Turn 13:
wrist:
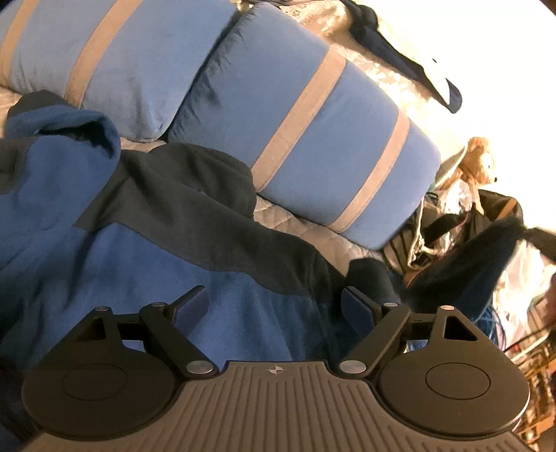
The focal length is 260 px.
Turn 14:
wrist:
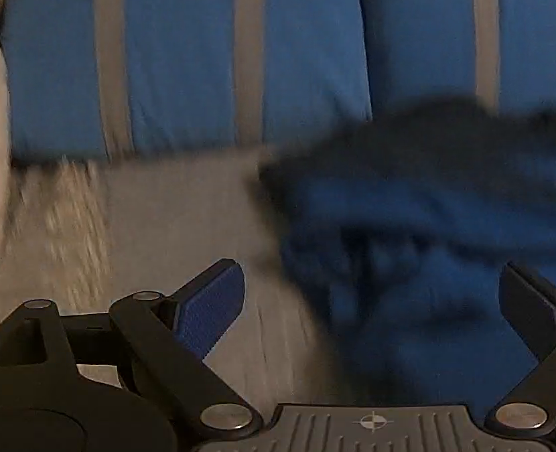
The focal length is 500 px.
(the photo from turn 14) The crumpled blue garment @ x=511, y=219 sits 49.1 cm from the camera.
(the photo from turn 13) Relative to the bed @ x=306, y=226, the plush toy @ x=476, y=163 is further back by 19.8 cm.
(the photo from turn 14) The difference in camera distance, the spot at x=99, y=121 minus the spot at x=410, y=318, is 23.1 cm.
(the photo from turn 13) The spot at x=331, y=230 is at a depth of 55.4 cm.
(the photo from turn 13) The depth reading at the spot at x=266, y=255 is 35.1 cm.
